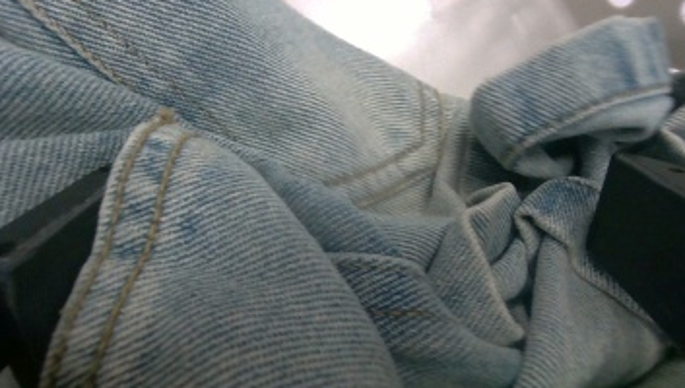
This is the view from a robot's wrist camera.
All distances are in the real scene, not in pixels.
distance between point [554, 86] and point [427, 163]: 3.1 cm
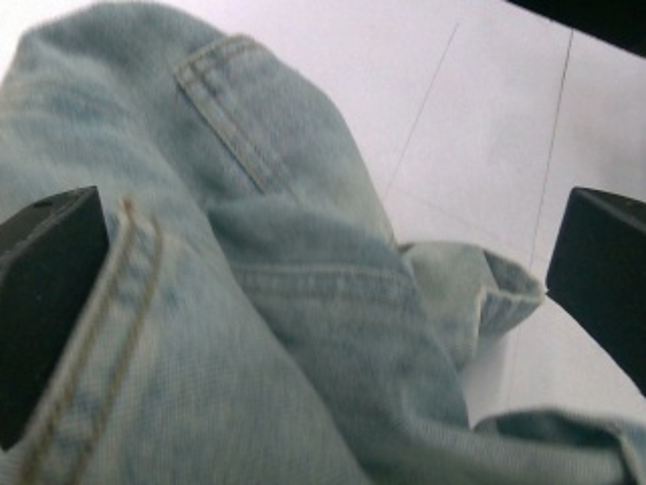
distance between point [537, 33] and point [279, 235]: 34.7 cm
